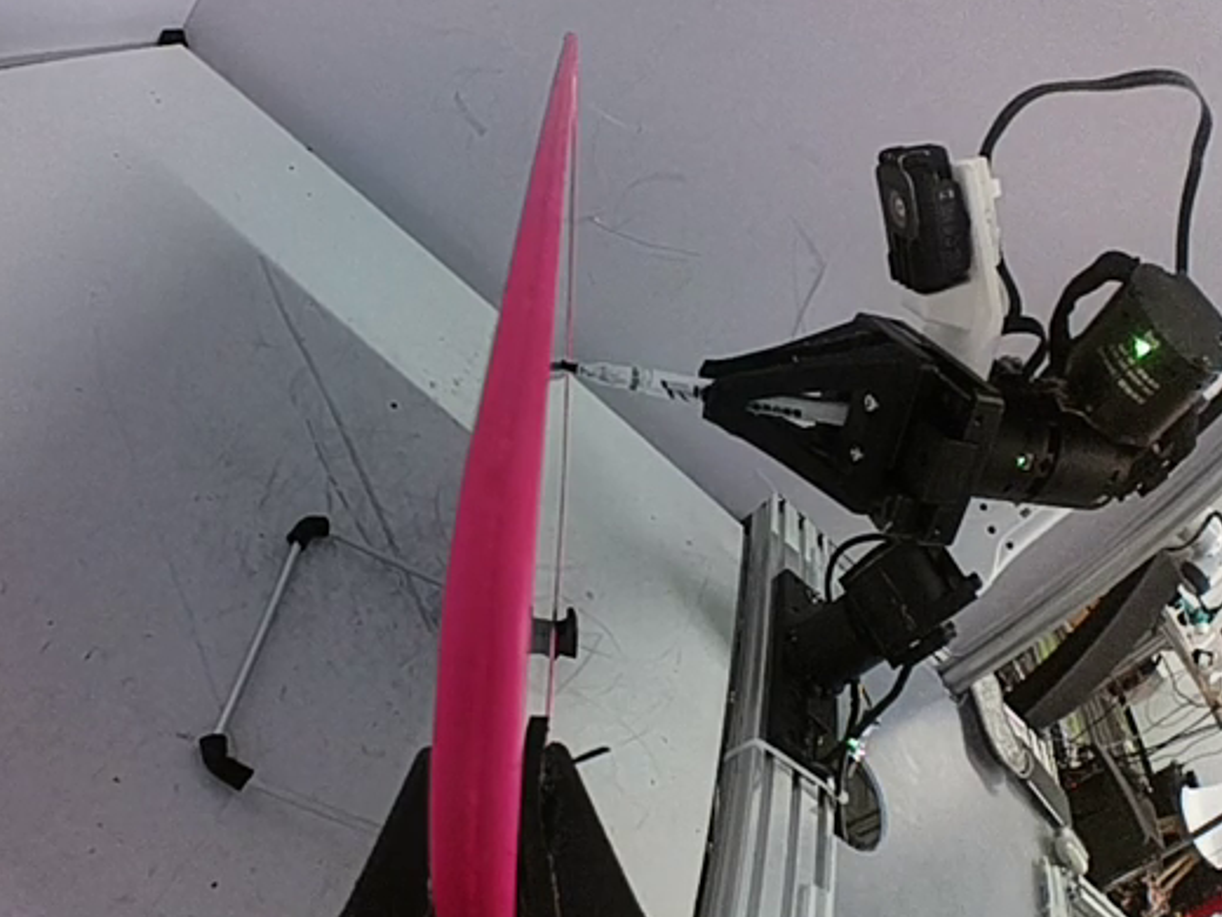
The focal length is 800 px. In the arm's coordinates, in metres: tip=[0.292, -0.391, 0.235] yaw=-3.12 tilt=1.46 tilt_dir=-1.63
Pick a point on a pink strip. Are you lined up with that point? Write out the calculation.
Pink strip: at (494, 556)
Going straight down, the gripper lands: below the picture
Gap right in the picture: about -0.028 m
Gap up in the picture: about -0.008 m (measured parallel to the ground, though from here the point appears above the landing spot)
Picture right, in the arm's axes = (cos(yaw), sin(yaw)) = (cos(-3.12), sin(-3.12)) = (-1.000, -0.022)
Picture up, in the arm's axes = (-sin(yaw), cos(yaw)) = (0.022, -1.000)
Move = gap right * picture right + gap up * picture up = -0.028 * (-1.000, -0.022) + (-0.008) * (0.022, -1.000) = (0.028, 0.009) m
Goal = tip + move = (0.292, -0.391) + (0.028, 0.009) = (0.320, -0.382) m
Length of the move = sqrt(0.028^2 + 0.009^2) = 0.029 m
Lined up (within 0.02 m)? 0.029 >= 0.02, so no
